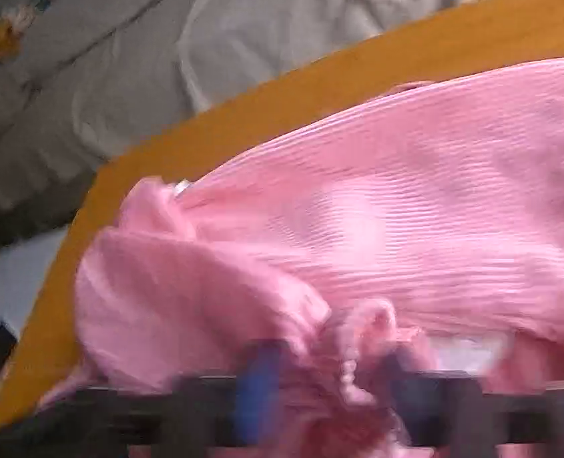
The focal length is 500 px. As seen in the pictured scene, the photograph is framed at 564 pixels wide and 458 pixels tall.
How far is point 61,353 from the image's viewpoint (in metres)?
0.362

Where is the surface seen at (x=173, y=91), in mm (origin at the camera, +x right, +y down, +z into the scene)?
(-263, -329, 1145)

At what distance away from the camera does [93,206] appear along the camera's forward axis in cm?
51.0

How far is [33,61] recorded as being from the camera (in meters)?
2.095

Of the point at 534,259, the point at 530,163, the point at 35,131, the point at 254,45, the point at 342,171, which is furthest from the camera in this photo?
the point at 35,131

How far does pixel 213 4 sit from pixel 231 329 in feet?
3.556

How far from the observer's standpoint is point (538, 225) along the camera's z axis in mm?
175

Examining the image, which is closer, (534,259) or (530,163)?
(534,259)

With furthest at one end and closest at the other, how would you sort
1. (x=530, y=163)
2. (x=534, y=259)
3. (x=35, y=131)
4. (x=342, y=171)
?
1. (x=35, y=131)
2. (x=342, y=171)
3. (x=530, y=163)
4. (x=534, y=259)

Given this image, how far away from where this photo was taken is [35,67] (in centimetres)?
211.1

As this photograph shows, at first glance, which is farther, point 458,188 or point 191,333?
point 458,188

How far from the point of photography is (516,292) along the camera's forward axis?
0.157m

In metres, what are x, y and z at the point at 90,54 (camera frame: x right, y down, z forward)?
(-0.757, -0.677, 1.760)

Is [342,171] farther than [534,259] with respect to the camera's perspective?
Yes

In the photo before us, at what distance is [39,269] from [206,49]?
0.574 meters

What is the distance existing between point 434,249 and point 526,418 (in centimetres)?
11.3

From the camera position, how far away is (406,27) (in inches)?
14.35

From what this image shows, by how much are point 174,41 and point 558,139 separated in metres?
1.066

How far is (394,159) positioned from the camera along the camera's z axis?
0.734ft

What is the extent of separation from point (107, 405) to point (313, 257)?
0.126 m

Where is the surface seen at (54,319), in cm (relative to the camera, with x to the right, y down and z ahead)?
(-20.3, 7.9, 40.5)

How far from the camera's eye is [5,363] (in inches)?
27.07

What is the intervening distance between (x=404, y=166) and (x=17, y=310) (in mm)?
787
